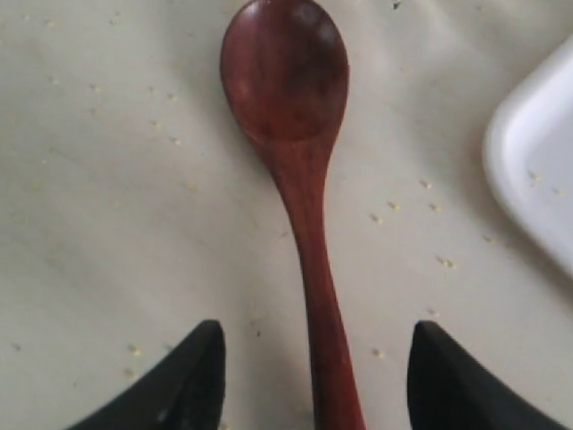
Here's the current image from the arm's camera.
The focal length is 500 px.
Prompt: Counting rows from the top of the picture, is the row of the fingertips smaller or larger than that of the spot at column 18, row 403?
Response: The row number is smaller for the fingertips.

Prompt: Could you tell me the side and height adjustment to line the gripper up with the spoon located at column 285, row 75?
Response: Translate 0.4 inches left and 2.3 inches up.

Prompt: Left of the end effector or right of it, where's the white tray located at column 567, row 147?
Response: Right, judging by the image.

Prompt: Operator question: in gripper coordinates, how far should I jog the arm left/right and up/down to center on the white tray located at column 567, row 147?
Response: The gripper should go 3.5 inches right and 1.3 inches up.

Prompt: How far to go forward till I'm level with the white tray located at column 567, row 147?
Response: 3.0 inches in the pointing direction.

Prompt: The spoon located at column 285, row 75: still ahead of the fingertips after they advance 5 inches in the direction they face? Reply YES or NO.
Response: NO.

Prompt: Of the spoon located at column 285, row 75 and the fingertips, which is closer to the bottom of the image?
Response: The fingertips are closer to the bottom edge than the spoon located at column 285, row 75.

